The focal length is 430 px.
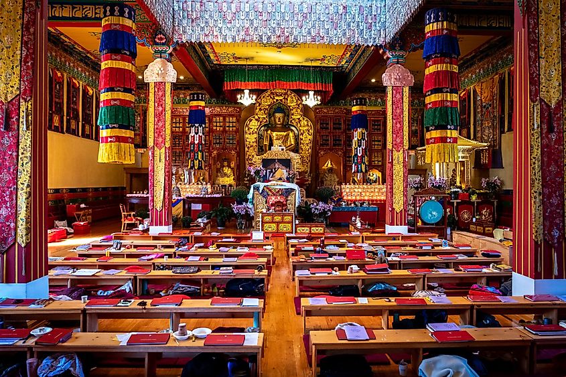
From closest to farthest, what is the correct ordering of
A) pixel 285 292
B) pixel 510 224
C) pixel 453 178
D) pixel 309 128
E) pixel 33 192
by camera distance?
pixel 33 192 → pixel 285 292 → pixel 510 224 → pixel 453 178 → pixel 309 128

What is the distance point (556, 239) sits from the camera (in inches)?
170

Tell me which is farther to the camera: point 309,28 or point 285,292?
point 309,28

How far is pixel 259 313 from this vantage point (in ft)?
11.9

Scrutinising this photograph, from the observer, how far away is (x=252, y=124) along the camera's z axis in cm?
1789

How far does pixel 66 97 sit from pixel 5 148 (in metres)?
9.59

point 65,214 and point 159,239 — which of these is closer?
point 159,239

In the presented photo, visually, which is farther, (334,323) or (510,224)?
(510,224)

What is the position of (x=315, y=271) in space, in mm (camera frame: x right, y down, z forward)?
(366, 946, 4938)

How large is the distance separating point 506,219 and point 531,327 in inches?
388

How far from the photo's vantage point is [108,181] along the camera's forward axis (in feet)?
53.6

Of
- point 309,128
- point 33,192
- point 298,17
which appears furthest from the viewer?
point 309,128

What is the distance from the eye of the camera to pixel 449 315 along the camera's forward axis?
489 centimetres

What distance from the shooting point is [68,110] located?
1273 centimetres

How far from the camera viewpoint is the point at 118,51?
23.2ft

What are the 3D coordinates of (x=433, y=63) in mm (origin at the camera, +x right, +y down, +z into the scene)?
(2636, -2190, 7578)

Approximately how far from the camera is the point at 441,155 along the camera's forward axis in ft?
24.8

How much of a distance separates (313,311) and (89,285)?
10.5ft

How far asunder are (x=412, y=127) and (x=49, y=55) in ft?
43.5

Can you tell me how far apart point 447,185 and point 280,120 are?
731 cm

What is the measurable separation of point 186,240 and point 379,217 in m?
7.41

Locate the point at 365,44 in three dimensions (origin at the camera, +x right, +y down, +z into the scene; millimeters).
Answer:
(1931, -3375, 10156)

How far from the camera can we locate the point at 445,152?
24.7 ft
